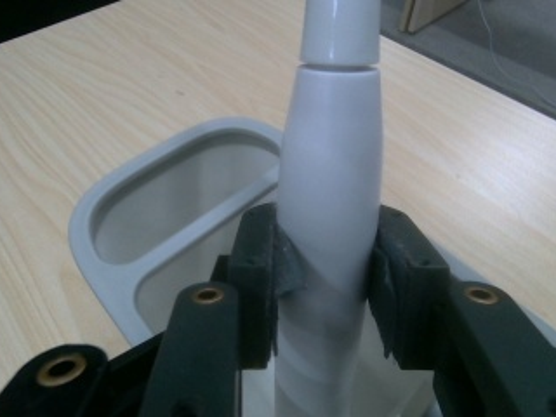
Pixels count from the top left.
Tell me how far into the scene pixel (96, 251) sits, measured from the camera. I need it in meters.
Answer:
about 0.106 m
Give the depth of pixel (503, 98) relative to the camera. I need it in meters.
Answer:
about 0.322 m
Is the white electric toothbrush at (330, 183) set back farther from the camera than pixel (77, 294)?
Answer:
no
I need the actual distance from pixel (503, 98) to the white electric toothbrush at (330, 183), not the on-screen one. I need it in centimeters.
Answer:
about 31.6 cm
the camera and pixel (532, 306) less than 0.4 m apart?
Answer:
yes
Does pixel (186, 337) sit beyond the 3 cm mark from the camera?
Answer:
yes
